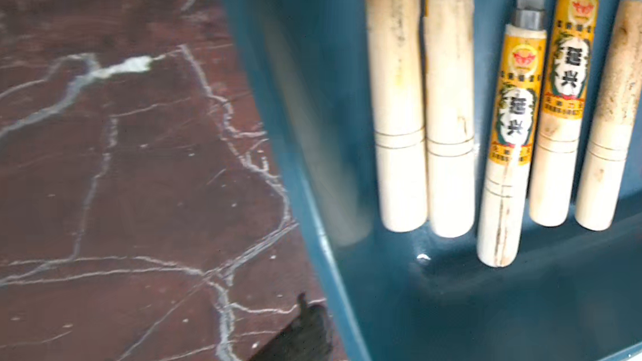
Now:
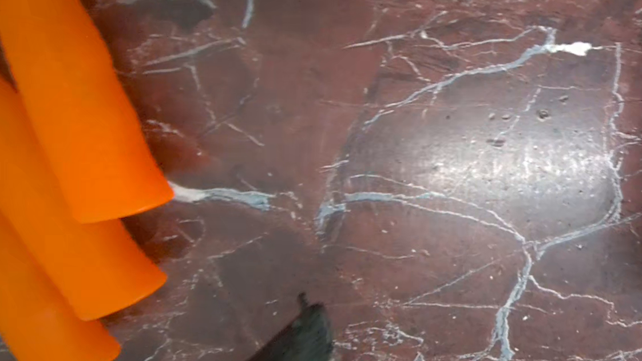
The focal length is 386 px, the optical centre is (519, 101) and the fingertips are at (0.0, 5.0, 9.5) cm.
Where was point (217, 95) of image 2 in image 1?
out of view
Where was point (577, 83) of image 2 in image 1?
[158, 100]
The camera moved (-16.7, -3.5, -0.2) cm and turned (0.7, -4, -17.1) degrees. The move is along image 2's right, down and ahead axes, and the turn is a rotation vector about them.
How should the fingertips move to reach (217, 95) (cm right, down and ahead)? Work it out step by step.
Same point in image 1: out of view, so can't triangulate
Depth ≈ 15.9 cm
Right of the camera = (x − centre x) × depth / focal length = (217 − 519) × 15.9 / 386 = -12.4 cm
Down from the camera = (y − centre y) × depth / focal length = (95 − 101) × 15.9 / 386 = -0.2 cm
From the fingertips = (right, down, depth) − fingertips = (-12.4, -0.2, 15.9) − (0.0, 5.0, 9.5) = (-12.4, -5.2, 6.4) cm
Between the fingers? no
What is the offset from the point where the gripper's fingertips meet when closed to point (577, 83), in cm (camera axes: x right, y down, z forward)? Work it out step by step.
Same point in image 1: (158, 100)
Lens distortion: small
With the camera's turn undone = (158, 100) rotated by (-0.7, 4, 17.1) degrees = (220, 9)
Shift in x = 220 − 577 = -357 px
Pixels from centre = 220 − 519 = -299 px
Depth = (focal length × move right − pixels from centre × move ahead) / shift = (386 × (-16.7) − (-299) × (-0.2)) / (-357) = (-6446.2 − 59.8) / (-357) = -6506 / (-357) = 18.2 cm
Right of the camera = (x − centre x) × depth / focal length = (577 − 519) × 18.2 / 386 = 2.7 cm
Down from the camera = (y − centre y) × depth / focal length = (83 − 101) × 18.2 / 386 = -0.8 cm
From the fingertips = (right, down, depth) − fingertips = (2.7, -0.8, 18.2) − (0.0, 5.0, 9.5) = (2.7, -5.8, 8.7) cm
Between the fingers? no
